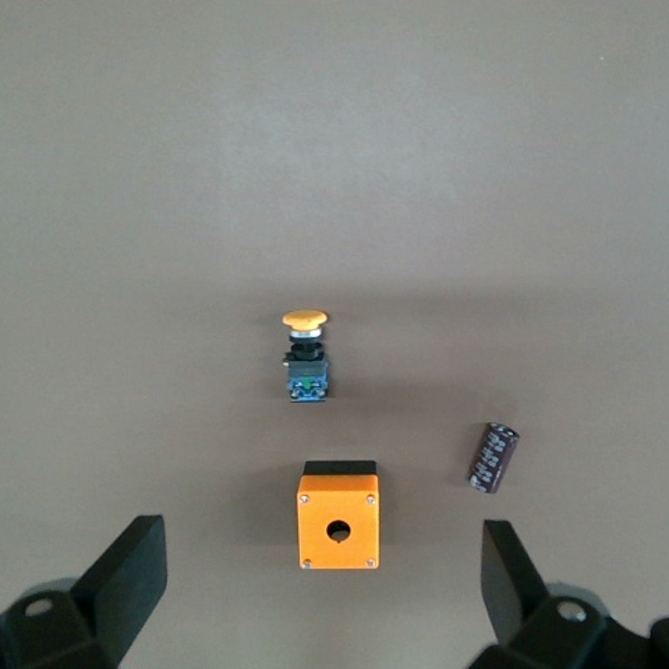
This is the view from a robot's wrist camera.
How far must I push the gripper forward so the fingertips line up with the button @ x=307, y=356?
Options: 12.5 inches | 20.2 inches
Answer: 12.5 inches
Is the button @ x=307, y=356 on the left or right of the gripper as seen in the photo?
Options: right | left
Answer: left
